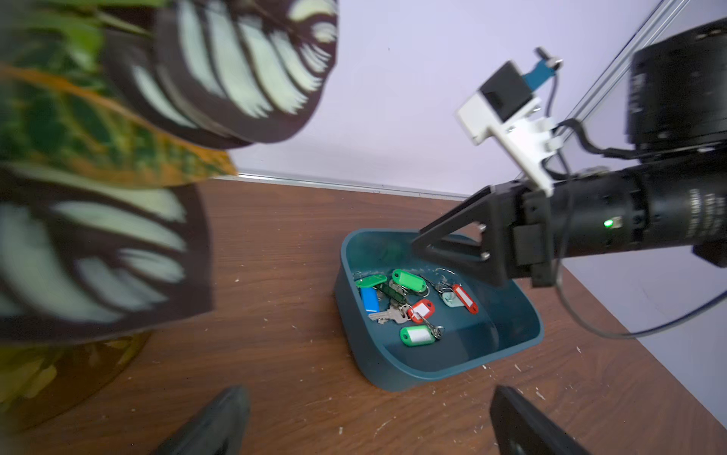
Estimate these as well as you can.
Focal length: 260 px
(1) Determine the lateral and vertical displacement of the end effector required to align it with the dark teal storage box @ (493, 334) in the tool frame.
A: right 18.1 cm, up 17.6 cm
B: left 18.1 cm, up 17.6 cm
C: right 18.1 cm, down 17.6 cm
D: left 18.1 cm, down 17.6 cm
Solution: C
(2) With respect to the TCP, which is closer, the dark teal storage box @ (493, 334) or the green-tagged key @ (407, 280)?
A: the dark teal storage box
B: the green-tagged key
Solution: B
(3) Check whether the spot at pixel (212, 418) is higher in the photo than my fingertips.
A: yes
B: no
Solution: B
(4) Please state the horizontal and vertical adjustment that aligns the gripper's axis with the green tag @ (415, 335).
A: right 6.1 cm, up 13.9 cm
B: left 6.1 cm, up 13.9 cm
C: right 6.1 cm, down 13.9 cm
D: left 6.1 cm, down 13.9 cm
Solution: C
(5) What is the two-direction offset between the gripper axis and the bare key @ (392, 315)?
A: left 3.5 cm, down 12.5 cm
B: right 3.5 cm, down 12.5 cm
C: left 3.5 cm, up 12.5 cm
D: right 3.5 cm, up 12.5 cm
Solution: B
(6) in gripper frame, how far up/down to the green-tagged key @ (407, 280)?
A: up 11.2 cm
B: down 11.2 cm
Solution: B
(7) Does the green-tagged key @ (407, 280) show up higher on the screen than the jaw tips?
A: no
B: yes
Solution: B
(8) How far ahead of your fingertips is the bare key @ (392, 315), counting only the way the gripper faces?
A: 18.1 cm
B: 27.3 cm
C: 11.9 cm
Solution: A
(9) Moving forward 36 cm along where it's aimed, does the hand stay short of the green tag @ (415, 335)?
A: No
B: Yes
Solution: A
